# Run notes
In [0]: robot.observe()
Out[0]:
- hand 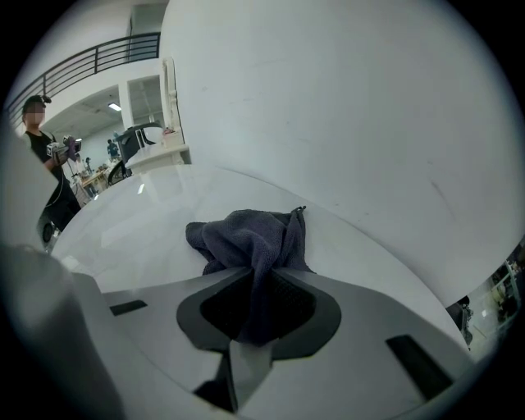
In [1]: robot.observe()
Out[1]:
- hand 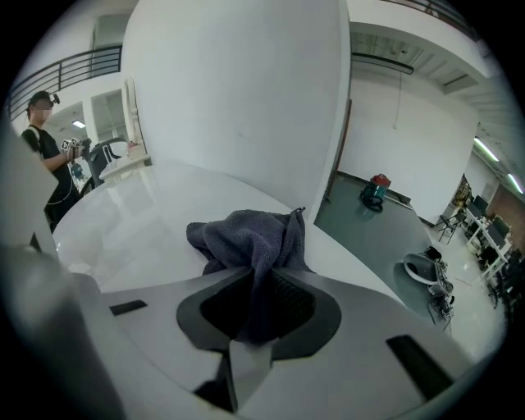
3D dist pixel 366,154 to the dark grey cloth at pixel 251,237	305 cm.
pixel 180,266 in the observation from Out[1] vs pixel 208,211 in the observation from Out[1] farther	Pixel 208,211 in the observation from Out[1].
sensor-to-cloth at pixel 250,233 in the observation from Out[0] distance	12 cm.
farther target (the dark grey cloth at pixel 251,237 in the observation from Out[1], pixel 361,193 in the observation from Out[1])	Pixel 361,193 in the observation from Out[1].
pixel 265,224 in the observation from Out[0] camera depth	13 cm.
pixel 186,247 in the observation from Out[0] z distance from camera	14 cm.
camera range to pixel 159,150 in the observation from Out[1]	57 cm.
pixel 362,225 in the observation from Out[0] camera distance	15 cm.
